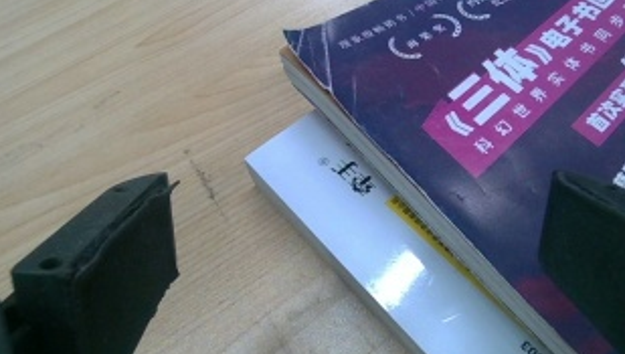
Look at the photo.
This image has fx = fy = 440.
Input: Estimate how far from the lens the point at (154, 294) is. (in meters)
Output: 0.085 meters.
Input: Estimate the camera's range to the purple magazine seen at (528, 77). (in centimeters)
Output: 14.4 centimeters.
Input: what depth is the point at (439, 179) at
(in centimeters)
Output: 12.6 centimeters.
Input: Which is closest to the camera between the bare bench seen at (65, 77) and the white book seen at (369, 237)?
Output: The white book.
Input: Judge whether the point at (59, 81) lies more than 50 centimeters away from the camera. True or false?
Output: False.
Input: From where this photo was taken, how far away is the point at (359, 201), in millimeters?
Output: 144 millimeters.
